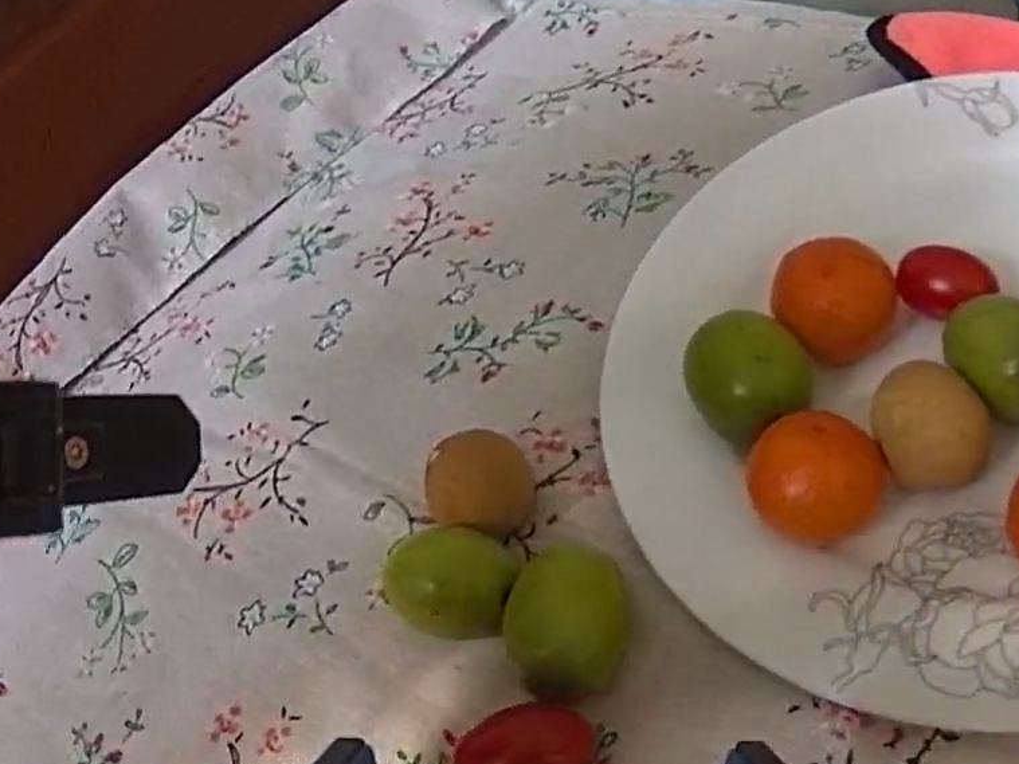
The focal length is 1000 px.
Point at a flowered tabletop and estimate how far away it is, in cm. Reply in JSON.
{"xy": [236, 376], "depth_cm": 33.8}
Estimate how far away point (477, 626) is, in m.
0.229
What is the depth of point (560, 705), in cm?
21.8
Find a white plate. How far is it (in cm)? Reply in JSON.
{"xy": [1002, 161], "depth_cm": 25.7}
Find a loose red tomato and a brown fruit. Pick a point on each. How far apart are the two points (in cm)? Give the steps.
Loose red tomato: at (525, 752), depth ~ 20.3 cm
Brown fruit: at (478, 482), depth ~ 24.5 cm
Offset in the image plane ~ 5.9 cm
Depth offset = 24.5 - 20.3 = 4.2 cm
Distance = sqrt(offset in the image plane**2 + depth offset**2) = sqrt(5.9**2 + 4.2**2) = 7.2 cm
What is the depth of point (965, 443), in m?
0.200
